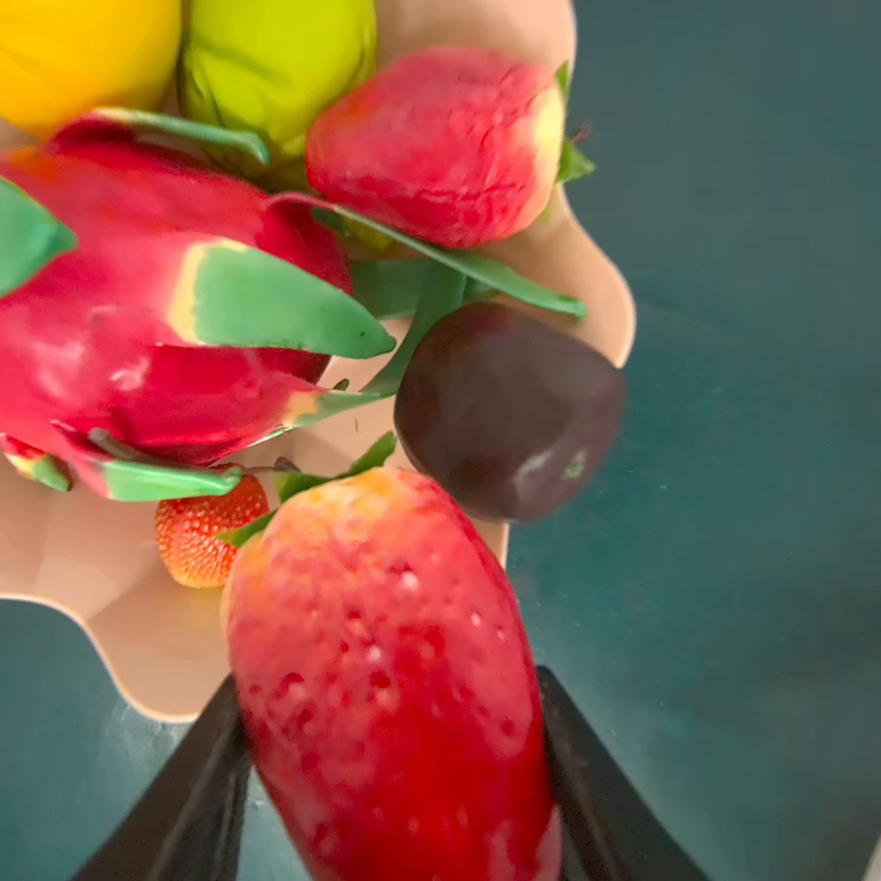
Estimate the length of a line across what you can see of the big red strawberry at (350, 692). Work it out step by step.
Actual span ≈ 4.9 cm
Opposite edges: (242, 710), (533, 663)
Apparent span = √((533 − 242)² + (710 − 663)²) = 295 px
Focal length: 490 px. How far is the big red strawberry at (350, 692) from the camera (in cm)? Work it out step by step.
Depth = focal length × actual span / apparent span = 490 × 4.9 / 295 = 8.1 cm
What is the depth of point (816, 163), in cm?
23.0
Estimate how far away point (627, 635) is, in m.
0.238
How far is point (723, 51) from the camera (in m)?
0.223
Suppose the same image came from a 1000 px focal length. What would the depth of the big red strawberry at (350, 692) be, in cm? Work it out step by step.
Depth = focal length × actual span / apparent span = 1000 × 4.9 / 295 = 16.6 cm
